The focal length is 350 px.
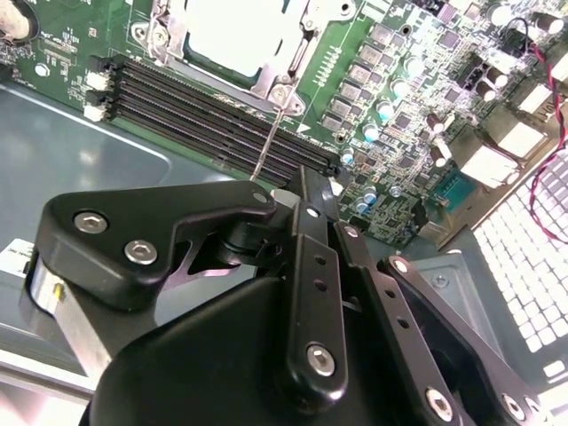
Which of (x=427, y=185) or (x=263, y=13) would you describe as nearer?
(x=263, y=13)

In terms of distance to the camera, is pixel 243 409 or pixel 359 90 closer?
pixel 243 409

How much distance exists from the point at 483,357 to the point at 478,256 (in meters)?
0.109

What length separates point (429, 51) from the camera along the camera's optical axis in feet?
0.589

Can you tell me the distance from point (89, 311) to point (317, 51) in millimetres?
167

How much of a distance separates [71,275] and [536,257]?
17.5 cm

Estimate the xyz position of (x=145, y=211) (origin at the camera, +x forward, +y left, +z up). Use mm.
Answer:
(83, 33, 0)

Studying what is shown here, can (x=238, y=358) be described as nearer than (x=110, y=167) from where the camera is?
Yes

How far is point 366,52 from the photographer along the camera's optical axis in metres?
0.177

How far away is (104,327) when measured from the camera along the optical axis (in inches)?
2.59

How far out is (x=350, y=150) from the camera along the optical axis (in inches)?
8.52

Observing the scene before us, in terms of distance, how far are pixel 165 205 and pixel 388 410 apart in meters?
0.067

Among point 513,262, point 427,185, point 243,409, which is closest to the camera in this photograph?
point 243,409

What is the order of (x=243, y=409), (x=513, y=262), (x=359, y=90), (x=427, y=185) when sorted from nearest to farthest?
(x=243, y=409), (x=513, y=262), (x=359, y=90), (x=427, y=185)

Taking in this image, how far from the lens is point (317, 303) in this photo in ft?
0.253

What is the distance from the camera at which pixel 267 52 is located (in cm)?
18.3

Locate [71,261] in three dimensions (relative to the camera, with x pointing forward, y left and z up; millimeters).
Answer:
(69, 42, -10)

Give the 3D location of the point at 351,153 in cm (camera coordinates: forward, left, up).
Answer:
(21.3, -4.2, 3.4)

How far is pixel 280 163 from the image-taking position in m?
0.227

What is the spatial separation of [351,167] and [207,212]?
148 millimetres

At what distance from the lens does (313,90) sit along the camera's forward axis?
19.9 cm

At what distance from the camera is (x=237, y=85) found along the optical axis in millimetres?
198

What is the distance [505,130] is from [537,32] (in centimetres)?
4.7
